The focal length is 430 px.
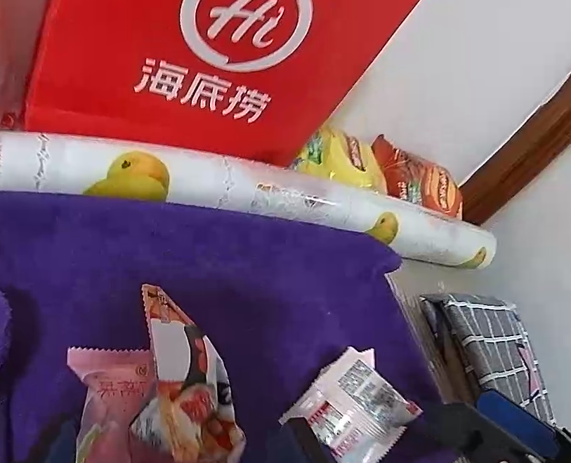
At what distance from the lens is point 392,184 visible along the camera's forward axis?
532mm

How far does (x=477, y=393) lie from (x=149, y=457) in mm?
347

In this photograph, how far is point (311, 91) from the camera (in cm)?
31.7

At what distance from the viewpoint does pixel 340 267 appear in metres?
0.362

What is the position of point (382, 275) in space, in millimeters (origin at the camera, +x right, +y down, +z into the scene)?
(85, 35, 368)

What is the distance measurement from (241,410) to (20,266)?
15.4 cm

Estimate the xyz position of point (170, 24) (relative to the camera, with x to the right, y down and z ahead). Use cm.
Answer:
(-6.1, -12.9, 23.5)

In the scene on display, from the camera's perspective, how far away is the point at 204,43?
25.4 cm

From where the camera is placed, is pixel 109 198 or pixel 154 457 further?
pixel 109 198

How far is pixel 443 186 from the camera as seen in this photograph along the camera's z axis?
23.39 inches

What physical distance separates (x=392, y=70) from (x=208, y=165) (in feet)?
1.012

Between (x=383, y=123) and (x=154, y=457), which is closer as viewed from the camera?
(x=154, y=457)

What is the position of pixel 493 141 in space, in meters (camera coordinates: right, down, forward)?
(0.357, -0.163, 0.662)

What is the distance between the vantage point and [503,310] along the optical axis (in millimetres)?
527

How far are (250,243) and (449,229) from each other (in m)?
0.288

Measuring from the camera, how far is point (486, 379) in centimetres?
37.6

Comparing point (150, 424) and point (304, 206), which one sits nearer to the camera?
point (150, 424)

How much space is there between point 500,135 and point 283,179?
0.515 metres

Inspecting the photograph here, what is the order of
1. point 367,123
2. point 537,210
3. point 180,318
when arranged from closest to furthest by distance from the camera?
point 180,318 < point 367,123 < point 537,210

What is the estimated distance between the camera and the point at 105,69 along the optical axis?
0.243 m

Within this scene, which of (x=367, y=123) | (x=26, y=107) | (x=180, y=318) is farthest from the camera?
(x=367, y=123)

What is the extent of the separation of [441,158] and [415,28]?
261mm

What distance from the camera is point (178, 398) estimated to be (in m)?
0.144
